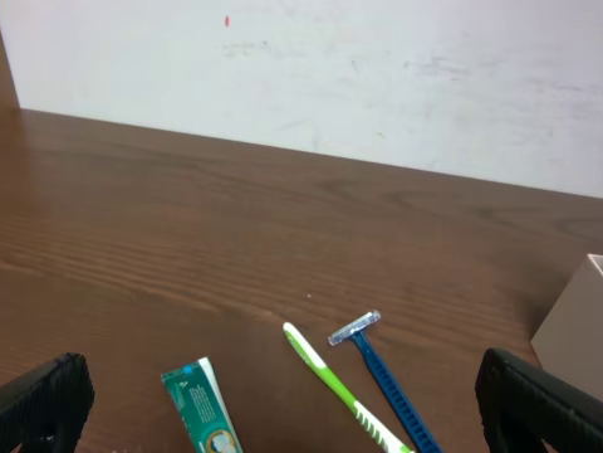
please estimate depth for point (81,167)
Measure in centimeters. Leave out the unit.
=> 50.0
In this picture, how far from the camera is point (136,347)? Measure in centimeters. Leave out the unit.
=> 28.9
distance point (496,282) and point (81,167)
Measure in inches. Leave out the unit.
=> 19.5
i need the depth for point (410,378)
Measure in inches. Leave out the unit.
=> 11.8
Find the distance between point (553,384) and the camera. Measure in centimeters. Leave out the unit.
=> 7.6
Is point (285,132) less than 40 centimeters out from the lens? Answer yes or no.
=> no
